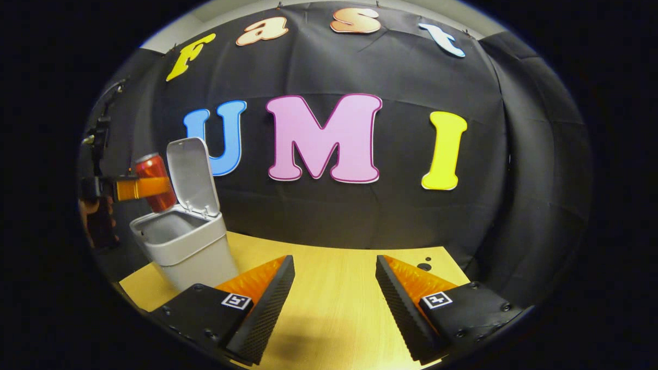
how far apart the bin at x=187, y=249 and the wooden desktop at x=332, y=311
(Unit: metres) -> roughly 0.388 metres
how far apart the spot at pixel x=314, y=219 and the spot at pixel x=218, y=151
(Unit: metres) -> roughly 0.470 metres
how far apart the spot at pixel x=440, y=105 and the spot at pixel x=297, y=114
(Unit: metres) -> roughly 0.468 metres
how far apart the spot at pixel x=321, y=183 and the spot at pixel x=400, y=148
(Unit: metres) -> roughly 0.277 metres
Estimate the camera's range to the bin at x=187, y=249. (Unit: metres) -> roughly 0.214 metres
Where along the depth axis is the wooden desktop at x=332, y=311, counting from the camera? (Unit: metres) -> roughly 0.350 metres
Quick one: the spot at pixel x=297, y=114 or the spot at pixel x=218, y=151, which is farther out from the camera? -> the spot at pixel x=218, y=151
